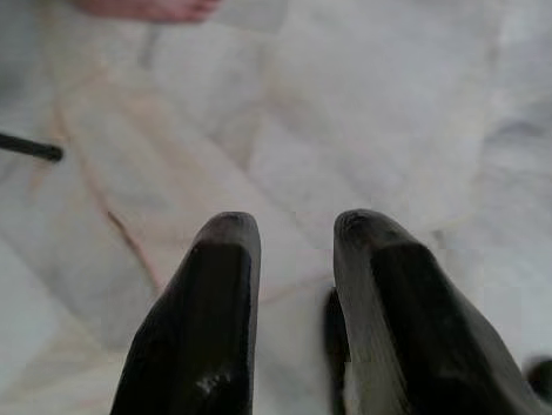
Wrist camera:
<question>Point <166, 20> to point <475, 263>, how far?
1) 58.8cm
2) 33.8cm
3) 102.3cm</question>
<answer>1</answer>
<question>Point <296, 45> to point <64, 273>, how far?
1) 15.7cm
2) 27.6cm
3) 9.0cm
4) 48.4cm</question>
<answer>4</answer>
<question>Point <329, 187> to point <170, 229>, how far?
1) 37.7cm
2) 23.6cm</question>
<answer>2</answer>
<question>How far is point <64, 273> from me, looking through this camera?
1) 33.9cm
2) 68.1cm</question>
<answer>2</answer>
<question>I'd like the distance from the camera to point <166, 20>.
1) 73.8cm
2) 50.3cm</question>
<answer>1</answer>
<question>What's the depth of point <170, 229> in this frame?
1) 68.3cm
2) 39.6cm
3) 117.7cm
4) 202.8cm</question>
<answer>1</answer>
<question>How far away from the viewer does point <296, 45> sit?
1) 72.4cm
2) 26.1cm
3) 43.5cm
4) 120.5cm</question>
<answer>1</answer>
<question>Tell me how far into the scene point <329, 187> sits, measured from the camera.
1) 68.5cm
2) 36.2cm
3) 129.5cm</question>
<answer>1</answer>
